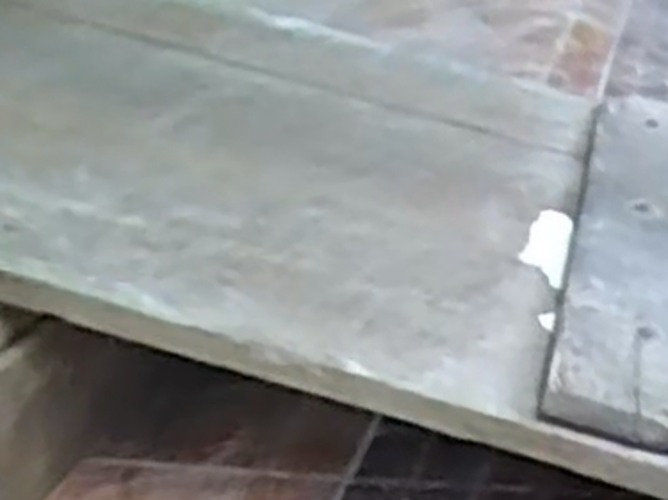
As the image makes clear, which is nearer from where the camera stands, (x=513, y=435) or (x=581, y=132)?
(x=513, y=435)

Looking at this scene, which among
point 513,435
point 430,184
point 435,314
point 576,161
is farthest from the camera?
point 576,161

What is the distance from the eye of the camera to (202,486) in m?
0.744

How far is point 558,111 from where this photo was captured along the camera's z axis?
3.313ft

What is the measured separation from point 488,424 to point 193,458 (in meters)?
0.260

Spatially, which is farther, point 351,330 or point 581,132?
point 581,132

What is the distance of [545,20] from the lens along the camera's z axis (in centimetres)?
186.6

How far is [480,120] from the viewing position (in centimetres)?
95.2

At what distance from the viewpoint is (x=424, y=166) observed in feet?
2.776

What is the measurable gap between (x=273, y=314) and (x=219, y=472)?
0.559ft

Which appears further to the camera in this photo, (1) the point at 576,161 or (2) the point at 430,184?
(1) the point at 576,161

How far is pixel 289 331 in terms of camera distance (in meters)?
0.611

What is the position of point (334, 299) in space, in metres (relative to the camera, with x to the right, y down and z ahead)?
(0.000, 0.027, 0.649)

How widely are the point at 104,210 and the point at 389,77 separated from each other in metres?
0.362

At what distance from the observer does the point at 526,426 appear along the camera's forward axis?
1.898ft

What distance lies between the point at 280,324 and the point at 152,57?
38.6cm

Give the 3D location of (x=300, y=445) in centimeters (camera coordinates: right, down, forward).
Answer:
(-2.1, 12.3, 75.7)

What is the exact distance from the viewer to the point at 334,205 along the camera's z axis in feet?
2.486

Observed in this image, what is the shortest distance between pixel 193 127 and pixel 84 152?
0.361 feet

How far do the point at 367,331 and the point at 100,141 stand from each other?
0.230 meters

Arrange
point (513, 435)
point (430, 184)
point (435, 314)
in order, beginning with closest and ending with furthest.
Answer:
point (513, 435) → point (435, 314) → point (430, 184)

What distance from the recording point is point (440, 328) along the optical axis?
25.43 inches

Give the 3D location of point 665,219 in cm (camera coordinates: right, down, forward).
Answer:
(22.2, -2.0, 79.6)
